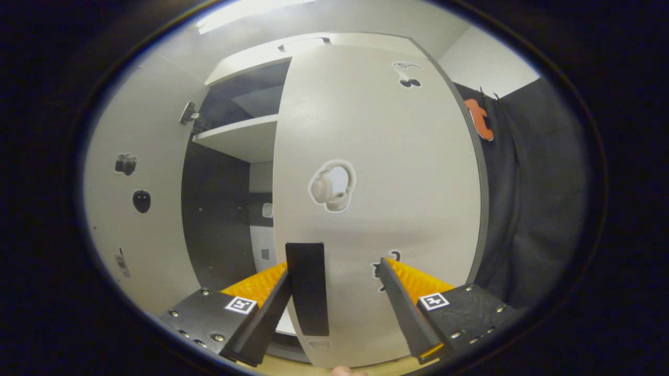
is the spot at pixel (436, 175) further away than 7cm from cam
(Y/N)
Y

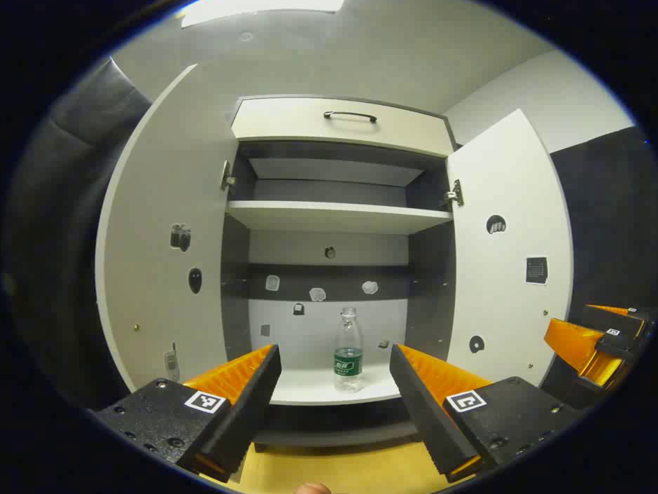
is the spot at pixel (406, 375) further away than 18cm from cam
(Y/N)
N

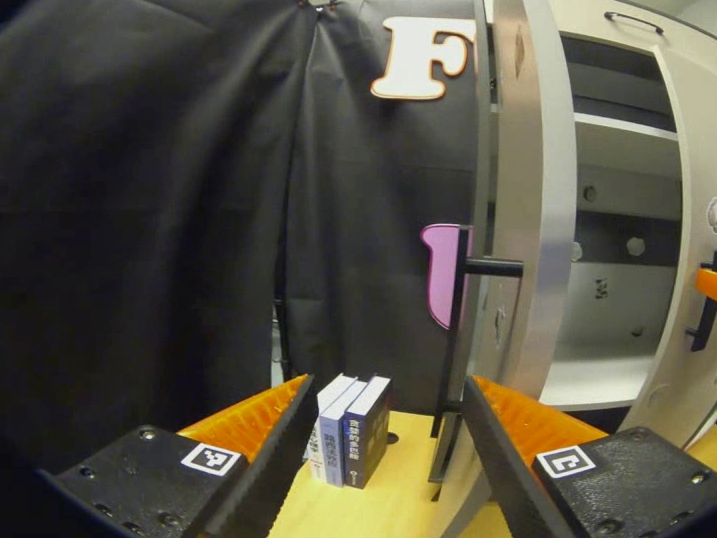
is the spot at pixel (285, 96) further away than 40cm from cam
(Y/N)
Y

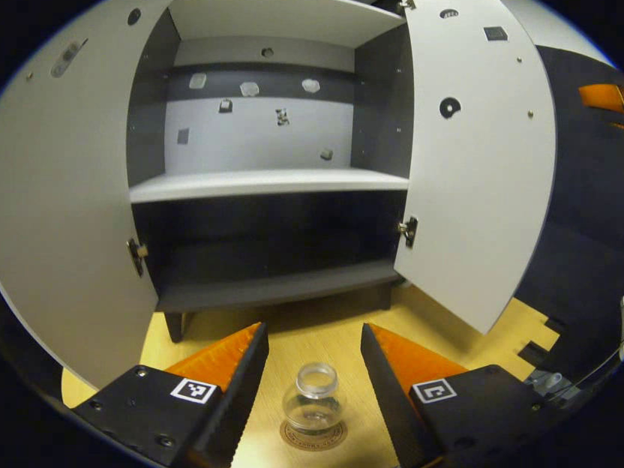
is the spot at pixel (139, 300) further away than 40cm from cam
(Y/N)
N

